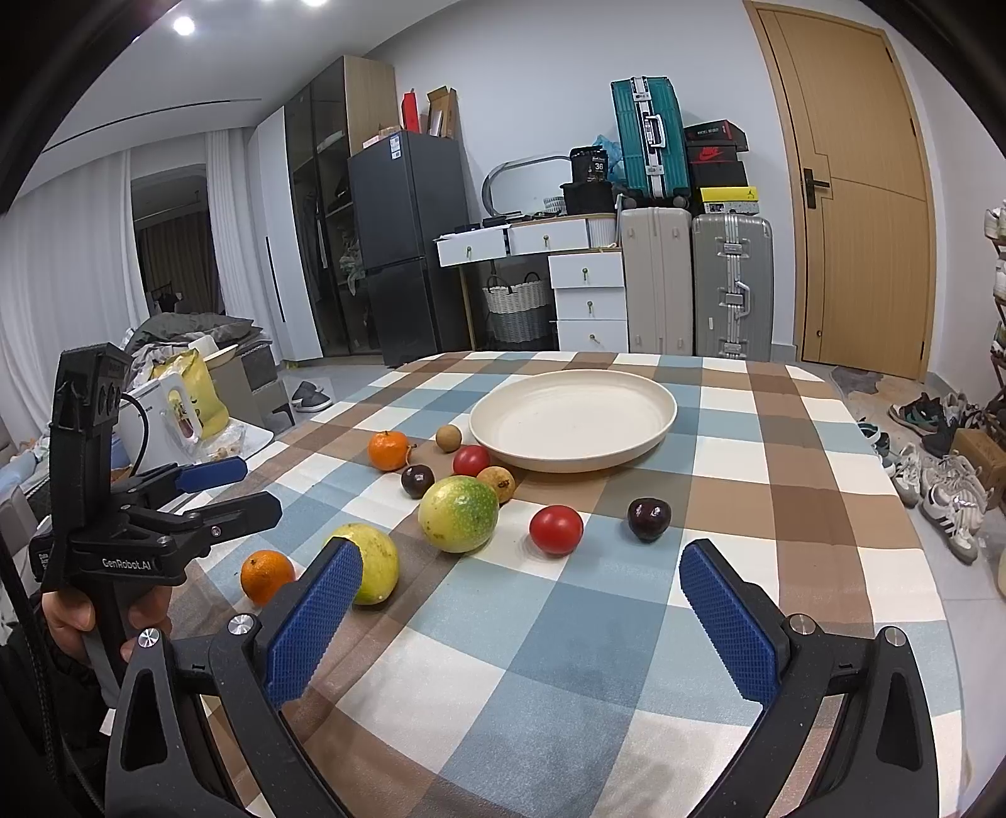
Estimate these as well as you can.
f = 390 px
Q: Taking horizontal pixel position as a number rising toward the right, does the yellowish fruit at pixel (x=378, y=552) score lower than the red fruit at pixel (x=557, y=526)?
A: Yes
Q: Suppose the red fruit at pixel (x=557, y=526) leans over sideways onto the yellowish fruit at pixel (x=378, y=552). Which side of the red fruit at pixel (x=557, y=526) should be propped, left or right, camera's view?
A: Left
